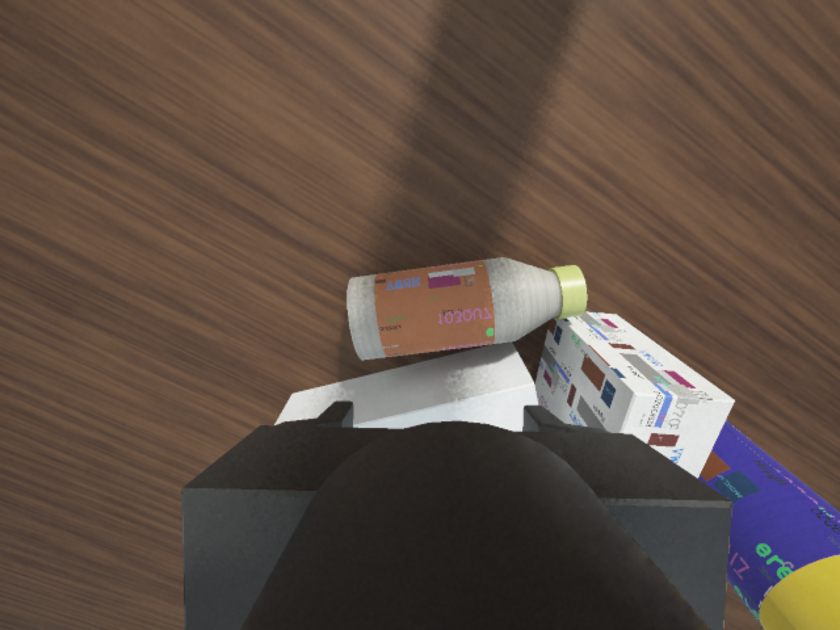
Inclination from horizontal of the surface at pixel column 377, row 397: 90°
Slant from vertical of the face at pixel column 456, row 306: 70°
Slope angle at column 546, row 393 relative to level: 90°
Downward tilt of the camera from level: 69°
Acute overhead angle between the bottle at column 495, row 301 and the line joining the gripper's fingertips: 9°
